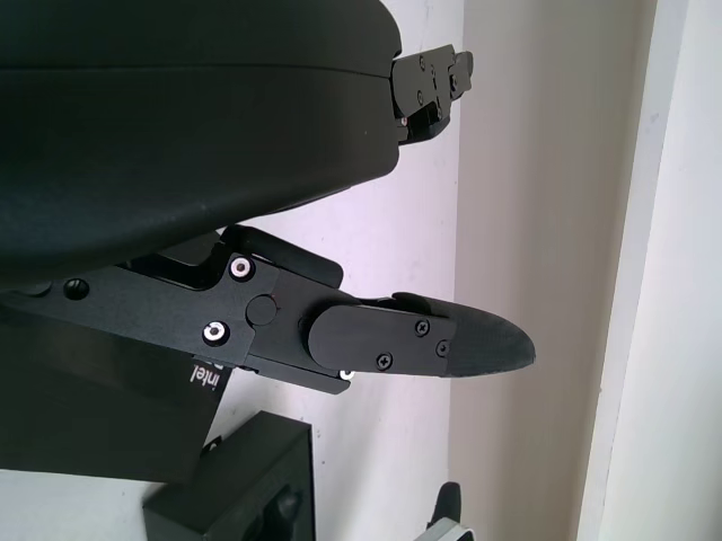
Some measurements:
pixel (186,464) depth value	151 millimetres
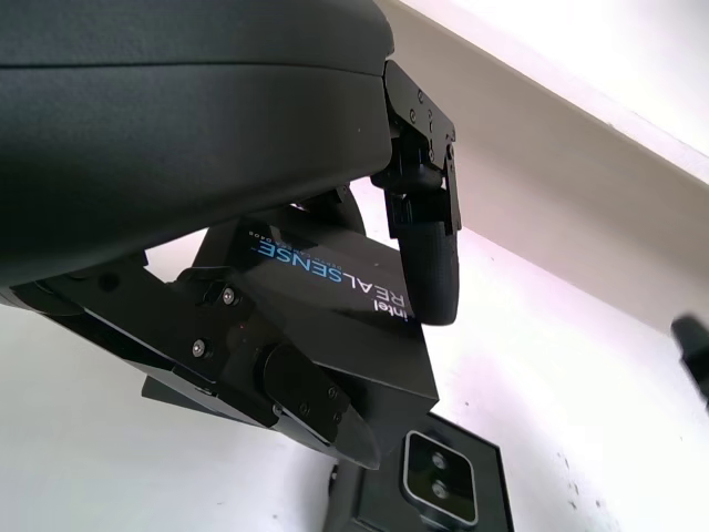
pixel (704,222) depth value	472 millimetres
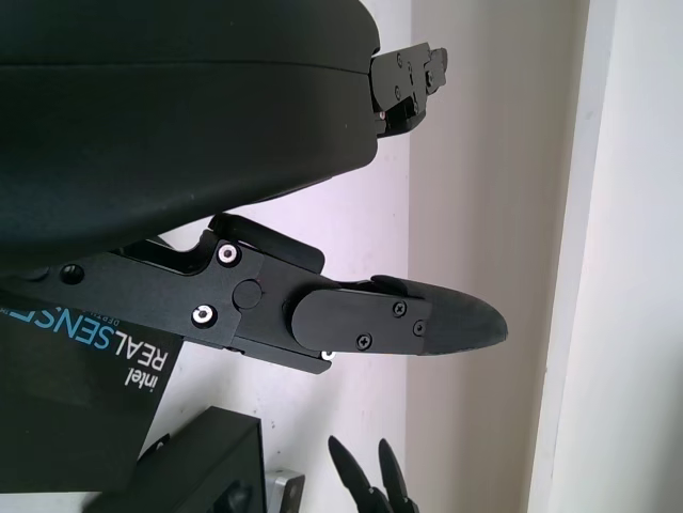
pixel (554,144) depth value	412 millimetres
